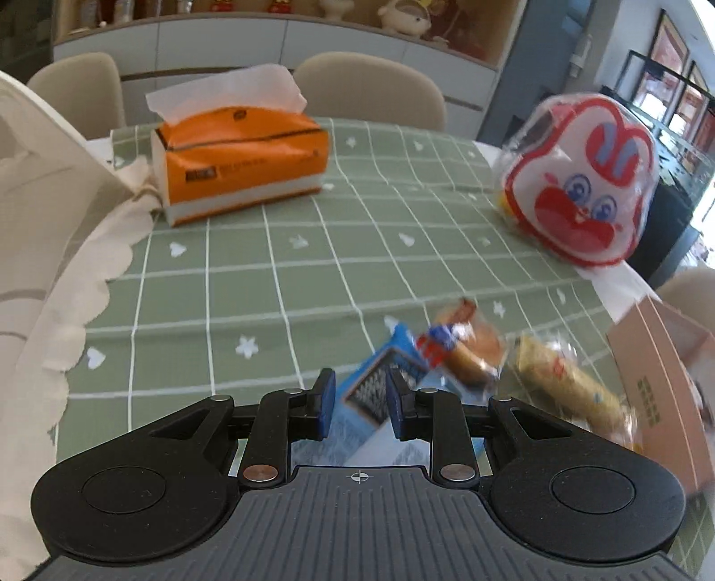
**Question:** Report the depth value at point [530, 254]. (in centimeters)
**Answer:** 34.4 cm

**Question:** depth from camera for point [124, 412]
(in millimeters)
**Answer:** 139 mm

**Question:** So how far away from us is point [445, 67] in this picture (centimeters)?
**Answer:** 101.2 cm

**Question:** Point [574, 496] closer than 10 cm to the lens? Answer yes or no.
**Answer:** Yes

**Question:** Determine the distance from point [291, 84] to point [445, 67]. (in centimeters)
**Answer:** 108.4 cm

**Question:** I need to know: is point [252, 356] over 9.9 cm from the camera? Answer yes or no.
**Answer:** Yes

